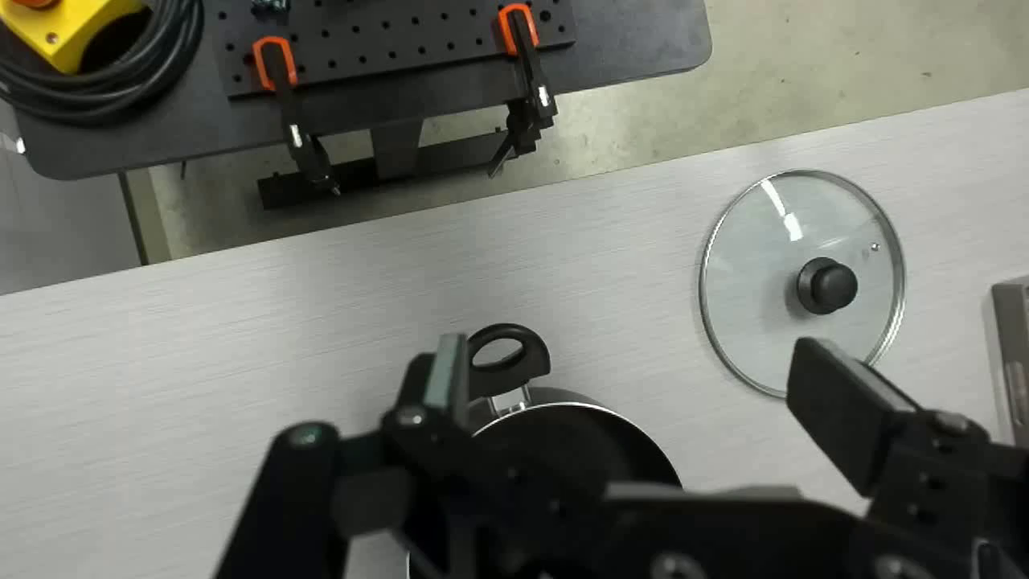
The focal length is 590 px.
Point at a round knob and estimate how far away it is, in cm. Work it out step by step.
Pixel: (826, 280)
Edges: (827, 257), (827, 314)
Size in the image = 314 − 257 = 57 px
Actual size ≈ 5.9 cm
Depth = focal length × actual size ÷ size in the image = 590 × 5.9 ÷ 57 = 61.1 cm
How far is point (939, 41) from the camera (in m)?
1.906
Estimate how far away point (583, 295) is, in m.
0.598
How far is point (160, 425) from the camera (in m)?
0.533
